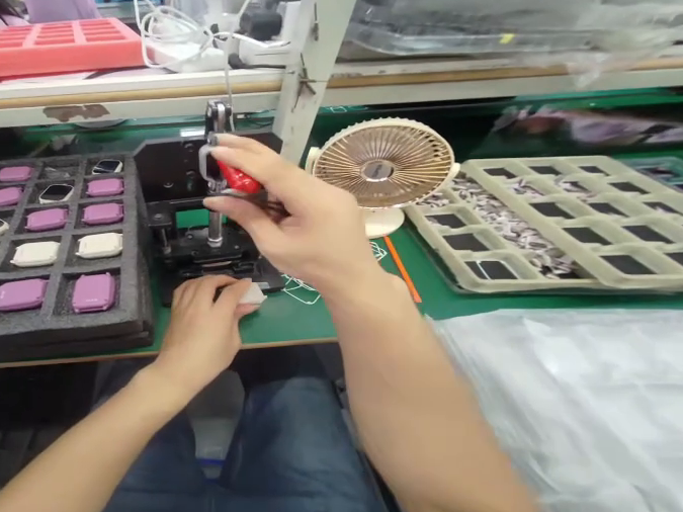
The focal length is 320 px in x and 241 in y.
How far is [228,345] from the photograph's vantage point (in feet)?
1.063

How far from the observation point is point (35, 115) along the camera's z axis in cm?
26.7

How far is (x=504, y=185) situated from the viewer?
64.2cm

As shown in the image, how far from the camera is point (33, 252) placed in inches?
9.76

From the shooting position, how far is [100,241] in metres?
0.279

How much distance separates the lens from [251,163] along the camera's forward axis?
0.202 m

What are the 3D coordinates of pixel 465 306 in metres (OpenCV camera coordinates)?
(0.131, 0.077, 0.510)

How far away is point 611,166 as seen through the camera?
29.07 inches

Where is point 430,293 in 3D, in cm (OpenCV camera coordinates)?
(9.7, 6.0, 51.1)

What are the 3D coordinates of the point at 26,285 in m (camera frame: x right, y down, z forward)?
(-0.279, 0.047, 0.219)

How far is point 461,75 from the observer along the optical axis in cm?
49.7

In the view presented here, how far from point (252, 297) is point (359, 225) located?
0.198 m

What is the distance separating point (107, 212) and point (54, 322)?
0.184m

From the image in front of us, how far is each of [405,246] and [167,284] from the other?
13.97 inches

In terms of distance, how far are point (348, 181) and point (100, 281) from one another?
382mm

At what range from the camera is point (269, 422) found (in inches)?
21.00
